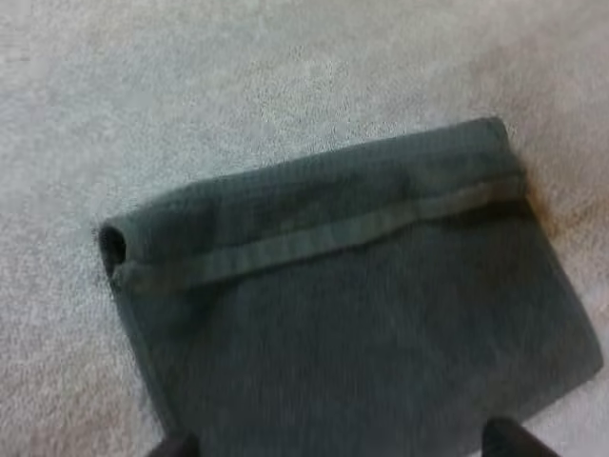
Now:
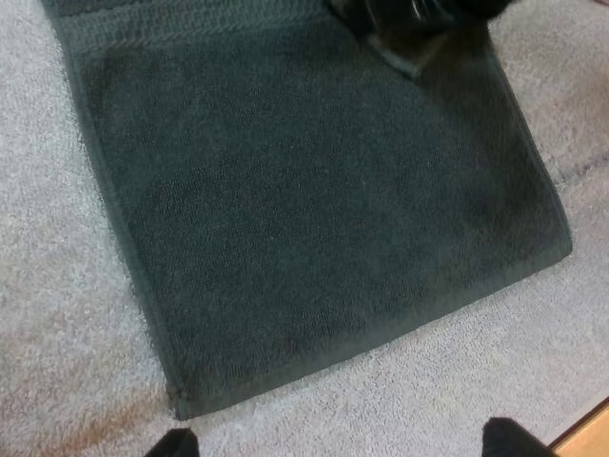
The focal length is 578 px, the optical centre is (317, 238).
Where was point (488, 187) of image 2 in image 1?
[515, 308]
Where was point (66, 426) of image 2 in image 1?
out of view
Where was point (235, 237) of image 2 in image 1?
[267, 390]
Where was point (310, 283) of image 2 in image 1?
[345, 431]
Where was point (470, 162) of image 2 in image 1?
[495, 284]
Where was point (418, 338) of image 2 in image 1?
out of view
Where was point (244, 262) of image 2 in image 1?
[277, 416]
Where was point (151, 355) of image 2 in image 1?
out of view
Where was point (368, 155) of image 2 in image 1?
[395, 287]
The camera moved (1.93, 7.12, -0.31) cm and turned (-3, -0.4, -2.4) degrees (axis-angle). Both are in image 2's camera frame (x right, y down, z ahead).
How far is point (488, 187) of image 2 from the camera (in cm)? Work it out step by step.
In image 1: (515, 308)
Lens distortion: small
Corrected for the turn = (515, 308) rotated by (3, 0.4, 2.4) degrees = (516, 286)
Disparity in y = 286 − 187 = 99 px
Pixels from centre = 286 − 238 = 48 px
Depth = (focal length × move down − pixels from centre × move ahead) ÷ disparity = (578 × 7.12 − 48 × (-0.31)) ÷ 99 = (4115.36 − (-14.88)) ÷ 99 = 4130.24 ÷ 99 = 41.7 cm
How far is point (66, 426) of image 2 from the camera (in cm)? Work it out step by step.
In image 1: out of view, so can't triangulate
Depth ≈ 31.0 cm
